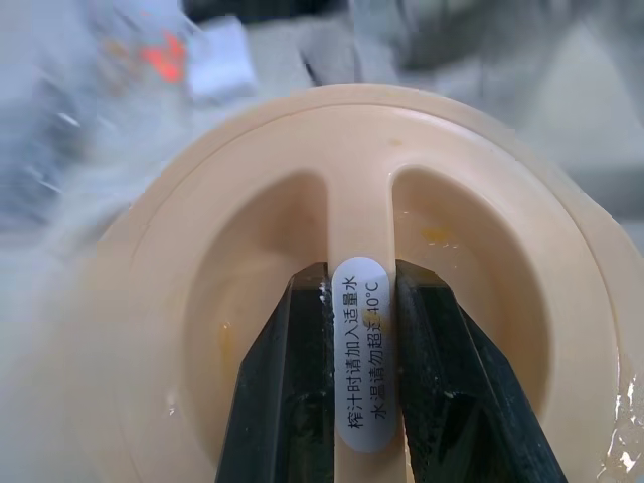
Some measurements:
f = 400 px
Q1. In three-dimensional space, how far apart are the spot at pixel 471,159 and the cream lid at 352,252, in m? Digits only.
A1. 0.047

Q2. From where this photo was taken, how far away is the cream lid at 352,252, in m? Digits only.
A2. 0.091

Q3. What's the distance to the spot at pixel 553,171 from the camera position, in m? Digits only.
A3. 0.112

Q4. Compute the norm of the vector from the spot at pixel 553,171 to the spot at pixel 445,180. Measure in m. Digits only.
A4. 0.034

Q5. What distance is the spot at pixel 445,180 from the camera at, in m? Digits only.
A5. 0.107

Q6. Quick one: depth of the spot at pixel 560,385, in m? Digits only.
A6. 0.088

